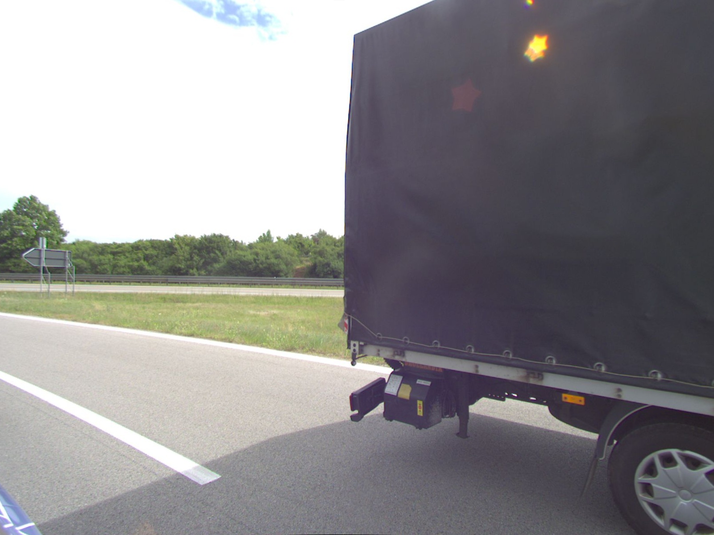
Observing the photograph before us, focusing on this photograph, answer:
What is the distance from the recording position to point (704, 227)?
2.08 metres

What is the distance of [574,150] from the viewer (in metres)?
2.37

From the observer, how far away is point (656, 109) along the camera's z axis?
2.18 m

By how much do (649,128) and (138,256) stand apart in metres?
68.0

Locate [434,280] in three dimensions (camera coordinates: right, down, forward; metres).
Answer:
(0.50, 0.08, 2.91)

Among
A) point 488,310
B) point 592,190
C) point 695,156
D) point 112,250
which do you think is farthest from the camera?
point 112,250

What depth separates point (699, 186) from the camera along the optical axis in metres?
2.08

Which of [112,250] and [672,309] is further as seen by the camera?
[112,250]

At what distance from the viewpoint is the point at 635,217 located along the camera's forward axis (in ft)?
7.38

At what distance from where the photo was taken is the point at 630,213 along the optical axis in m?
2.24

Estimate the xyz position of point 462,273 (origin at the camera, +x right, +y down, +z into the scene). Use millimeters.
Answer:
(652, 34, 2784)

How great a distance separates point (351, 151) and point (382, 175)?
0.33 m

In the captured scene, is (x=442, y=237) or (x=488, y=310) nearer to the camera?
(x=488, y=310)

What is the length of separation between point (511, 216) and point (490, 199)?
158 mm

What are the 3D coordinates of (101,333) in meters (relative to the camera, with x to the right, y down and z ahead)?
(-6.17, 1.56, 10.54)

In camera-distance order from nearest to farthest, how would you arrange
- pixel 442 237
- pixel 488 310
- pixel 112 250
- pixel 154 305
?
pixel 488 310
pixel 442 237
pixel 154 305
pixel 112 250

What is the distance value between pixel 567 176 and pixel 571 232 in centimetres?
29

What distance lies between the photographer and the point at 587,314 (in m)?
2.36

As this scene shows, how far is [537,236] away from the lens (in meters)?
2.50

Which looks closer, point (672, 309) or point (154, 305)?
point (672, 309)

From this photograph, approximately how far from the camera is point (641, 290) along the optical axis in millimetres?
2193

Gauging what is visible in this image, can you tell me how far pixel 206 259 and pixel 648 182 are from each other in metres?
62.9

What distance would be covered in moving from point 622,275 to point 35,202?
80.7 metres
